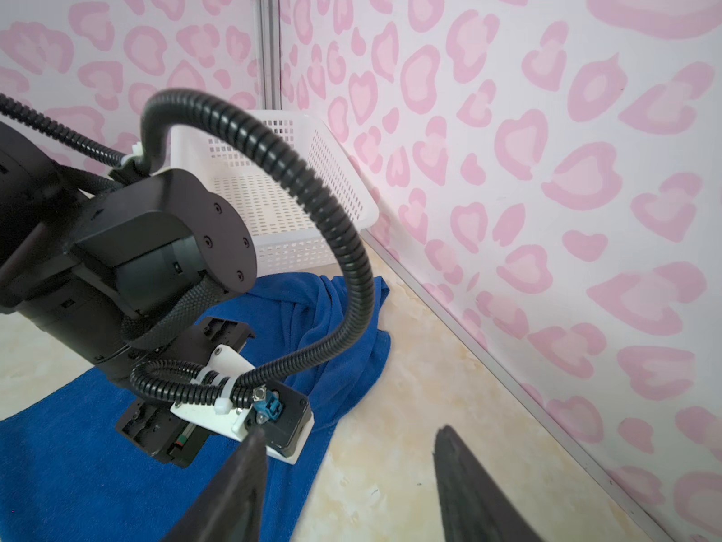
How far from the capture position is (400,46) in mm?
413

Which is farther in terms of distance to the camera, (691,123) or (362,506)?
(362,506)

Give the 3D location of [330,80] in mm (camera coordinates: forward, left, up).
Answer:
(544, 56, 320)

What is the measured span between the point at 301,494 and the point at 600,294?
0.354 m

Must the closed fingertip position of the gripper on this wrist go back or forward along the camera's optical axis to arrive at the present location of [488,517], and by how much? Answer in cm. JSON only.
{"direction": "back", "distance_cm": 3.2}

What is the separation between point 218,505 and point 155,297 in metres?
0.124

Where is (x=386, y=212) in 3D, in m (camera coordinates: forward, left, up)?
(0.537, -0.044, 0.097)

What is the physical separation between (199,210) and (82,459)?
0.293 meters

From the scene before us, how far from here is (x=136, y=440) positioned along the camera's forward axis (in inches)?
8.12

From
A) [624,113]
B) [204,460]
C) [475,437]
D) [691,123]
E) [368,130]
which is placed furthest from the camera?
[368,130]

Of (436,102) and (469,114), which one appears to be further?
(436,102)

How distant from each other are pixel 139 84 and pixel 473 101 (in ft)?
1.967

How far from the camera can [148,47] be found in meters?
0.533

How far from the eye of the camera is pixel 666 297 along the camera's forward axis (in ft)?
0.929

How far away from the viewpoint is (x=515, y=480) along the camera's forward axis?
13.12 inches

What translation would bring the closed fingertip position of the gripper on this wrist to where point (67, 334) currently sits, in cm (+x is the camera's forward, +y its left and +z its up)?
(6.4, 15.5, 1.8)

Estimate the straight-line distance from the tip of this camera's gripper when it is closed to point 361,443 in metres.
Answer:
0.266

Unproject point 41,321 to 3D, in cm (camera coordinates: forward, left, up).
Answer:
(14.8, 16.4, -2.4)

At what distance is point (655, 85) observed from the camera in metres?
0.249

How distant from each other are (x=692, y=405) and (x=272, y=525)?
40.0 centimetres

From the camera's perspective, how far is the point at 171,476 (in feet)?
0.917

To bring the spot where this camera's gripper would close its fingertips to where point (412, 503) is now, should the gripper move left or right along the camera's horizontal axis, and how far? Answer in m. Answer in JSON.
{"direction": "right", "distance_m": 0.056}

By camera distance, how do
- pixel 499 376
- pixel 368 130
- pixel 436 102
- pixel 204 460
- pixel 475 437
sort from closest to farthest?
pixel 204 460 < pixel 475 437 < pixel 436 102 < pixel 499 376 < pixel 368 130

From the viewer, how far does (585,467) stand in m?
0.368

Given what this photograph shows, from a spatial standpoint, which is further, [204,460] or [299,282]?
[299,282]

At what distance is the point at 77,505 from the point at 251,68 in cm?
72.4

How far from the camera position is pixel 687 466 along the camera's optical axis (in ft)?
1.022
